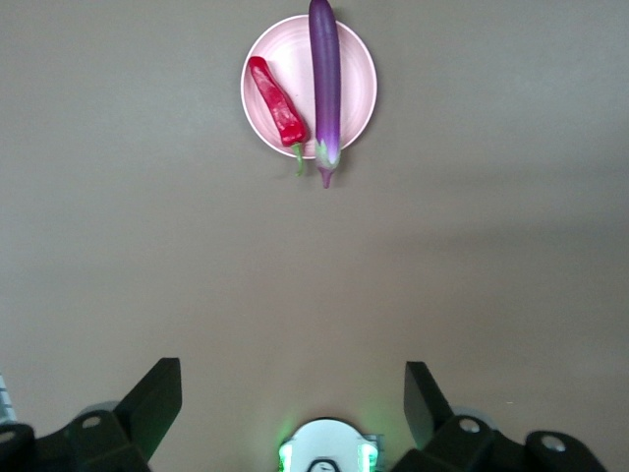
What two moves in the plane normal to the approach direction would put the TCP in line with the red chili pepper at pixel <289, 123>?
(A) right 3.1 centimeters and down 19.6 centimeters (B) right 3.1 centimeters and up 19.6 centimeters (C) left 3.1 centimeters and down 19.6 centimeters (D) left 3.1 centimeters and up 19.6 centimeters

(D) left 3.1 centimeters and up 19.6 centimeters

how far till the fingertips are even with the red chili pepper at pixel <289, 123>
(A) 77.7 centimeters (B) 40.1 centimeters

(B) 40.1 centimeters

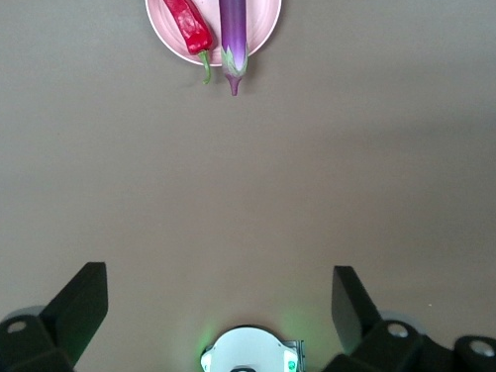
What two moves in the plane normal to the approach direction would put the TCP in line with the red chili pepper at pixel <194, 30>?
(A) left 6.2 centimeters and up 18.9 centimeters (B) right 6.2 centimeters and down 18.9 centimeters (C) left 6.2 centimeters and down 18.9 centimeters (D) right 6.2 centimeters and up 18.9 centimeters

(A) left 6.2 centimeters and up 18.9 centimeters

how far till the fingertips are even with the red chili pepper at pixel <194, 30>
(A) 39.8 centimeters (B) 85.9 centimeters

(A) 39.8 centimeters

